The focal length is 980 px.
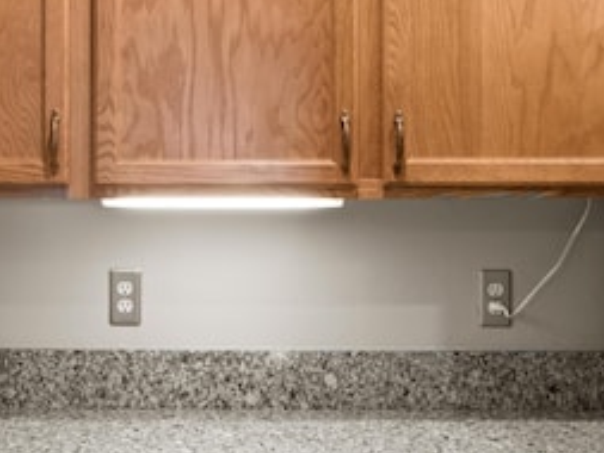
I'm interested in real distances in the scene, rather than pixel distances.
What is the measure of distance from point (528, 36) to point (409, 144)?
29cm

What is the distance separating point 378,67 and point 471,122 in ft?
0.65

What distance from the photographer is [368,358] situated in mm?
2137

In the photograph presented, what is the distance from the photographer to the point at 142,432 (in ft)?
6.26

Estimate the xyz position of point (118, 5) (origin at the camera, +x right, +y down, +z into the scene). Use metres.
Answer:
(-0.34, -0.40, 1.76)

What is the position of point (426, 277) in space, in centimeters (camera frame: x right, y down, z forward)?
(27, 11, 217)

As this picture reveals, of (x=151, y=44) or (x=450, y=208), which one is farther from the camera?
(x=450, y=208)

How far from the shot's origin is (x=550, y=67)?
5.94ft

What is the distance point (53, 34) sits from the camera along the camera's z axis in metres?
1.75

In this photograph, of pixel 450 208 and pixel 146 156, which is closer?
pixel 146 156

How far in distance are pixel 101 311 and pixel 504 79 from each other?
3.22 feet

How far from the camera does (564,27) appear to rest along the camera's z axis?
181cm

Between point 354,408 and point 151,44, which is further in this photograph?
point 354,408

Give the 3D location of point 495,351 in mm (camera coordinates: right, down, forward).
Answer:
(415, 270, 2162)

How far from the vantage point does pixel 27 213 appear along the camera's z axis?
2113 mm

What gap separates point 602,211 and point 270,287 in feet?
2.43

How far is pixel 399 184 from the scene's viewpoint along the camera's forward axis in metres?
1.83

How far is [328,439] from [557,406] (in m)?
0.56

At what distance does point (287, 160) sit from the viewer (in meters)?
1.80

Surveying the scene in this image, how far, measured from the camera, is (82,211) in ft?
6.95

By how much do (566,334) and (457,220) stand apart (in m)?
0.35
